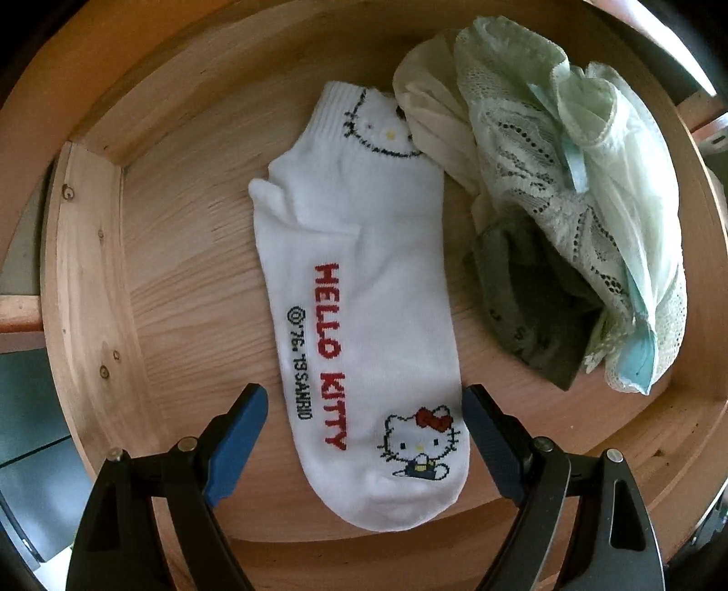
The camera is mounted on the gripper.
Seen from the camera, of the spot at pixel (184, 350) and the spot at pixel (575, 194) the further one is the spot at pixel (184, 350).
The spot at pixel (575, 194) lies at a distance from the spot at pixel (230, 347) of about 16 cm.
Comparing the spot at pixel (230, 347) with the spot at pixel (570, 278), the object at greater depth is the spot at pixel (230, 347).
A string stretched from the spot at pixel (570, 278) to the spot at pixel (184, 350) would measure 18 cm.
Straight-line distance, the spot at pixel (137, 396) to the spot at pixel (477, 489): 21 cm.
